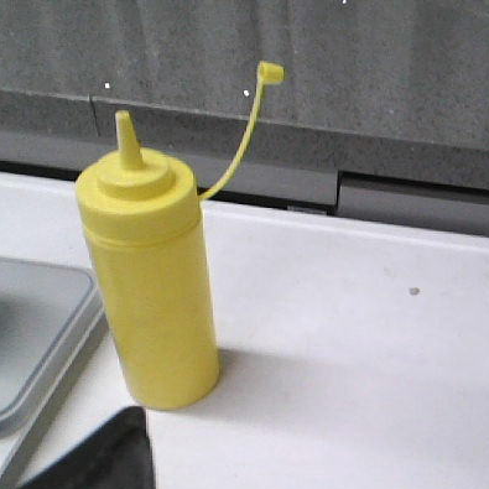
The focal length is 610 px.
Query: Does the bottle sit on the left-hand side of the gripper in this picture? True or false?
Result: true
Query: how much further forward from fingertips to the bottle
Result: 20.0 cm
Query: how far is the scale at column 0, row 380 in front of gripper along the direction its pointing
Result: 23.2 cm
Query: does the gripper need to shift left to line up with the scale
True or false?
Result: true
